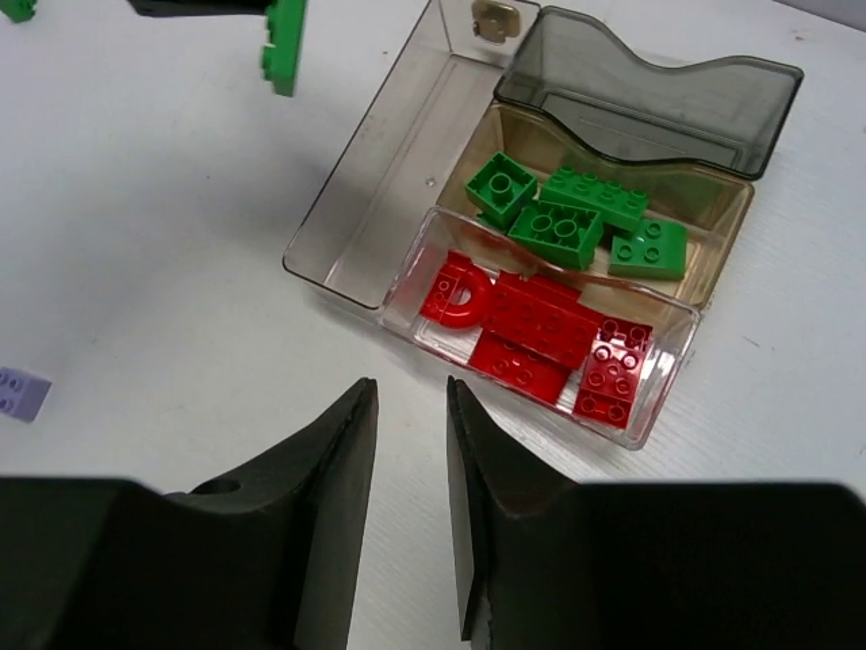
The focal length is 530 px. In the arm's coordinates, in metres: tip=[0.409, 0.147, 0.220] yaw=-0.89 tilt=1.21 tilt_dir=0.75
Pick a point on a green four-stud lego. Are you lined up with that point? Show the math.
Green four-stud lego: at (280, 54)
Spot straight below the gripper: (482, 454)
Error right in the image ~ -0.069 m
Error up in the image ~ 0.161 m
Image right, in the arm's axes = (cos(yaw), sin(yaw)) = (cos(-0.89), sin(-0.89)) = (0.629, -0.777)
Image up, in the arm's axes = (-sin(yaw), cos(yaw)) = (0.777, 0.629)
Move = error right * image right + error up * image up = -0.069 * (0.629, -0.777) + 0.161 * (0.777, 0.629) = (0.082, 0.155) m
New position = tip + move = (0.409, 0.147) + (0.082, 0.155) = (0.491, 0.302) m
Length of the move = sqrt(0.082**2 + 0.155**2) = 0.175 m
Lined up (within 0.02 m)? 0.175 >= 0.02, so no
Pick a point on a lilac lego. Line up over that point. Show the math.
Lilac lego: at (22, 389)
Spot straight below the gripper: (482, 454)
Error right in the image ~ -0.347 m
Error up in the image ~ 0.050 m
Image right, in the arm's axes = (cos(yaw), sin(yaw)) = (cos(-0.89), sin(-0.89)) = (0.629, -0.777)
Image up, in the arm's axes = (-sin(yaw), cos(yaw)) = (0.777, 0.629)
Move = error right * image right + error up * image up = -0.347 * (0.629, -0.777) + 0.050 * (0.777, 0.629) = (-0.179, 0.301) m
New position = tip + move = (0.409, 0.147) + (-0.179, 0.301) = (0.230, 0.448) m
Length of the move = sqrt((-0.179)**2 + 0.301**2) = 0.350 m
Lined up before moving (within 0.02 m)? 0.350 >= 0.02, so no
